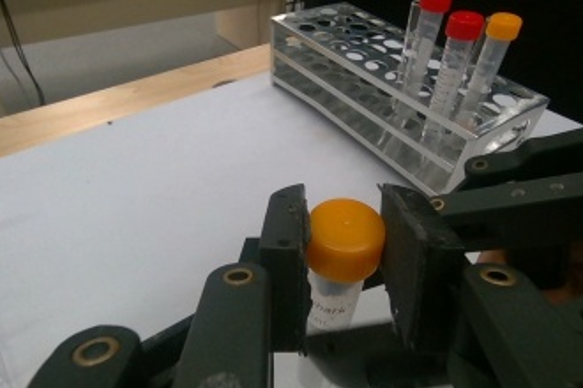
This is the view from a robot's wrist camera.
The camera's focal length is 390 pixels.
Input: Told to pick the object farther left in the photo, which should the robot choose: the red cap seen at column 467, row 22 or the orange cap seen at column 347, row 242?
Output: the orange cap
Input: Suppose a light puff of air blows the orange cap seen at column 347, row 242 slightly toward the camera's right. Do the orange cap seen at column 347, row 242 and the red cap seen at column 467, row 22 end up closer together or further apart?
Output: closer together
Input: Would the orange cap seen at column 347, row 242 need a longer hook than the red cap seen at column 467, row 22 to pull it in to the camera?
Output: no
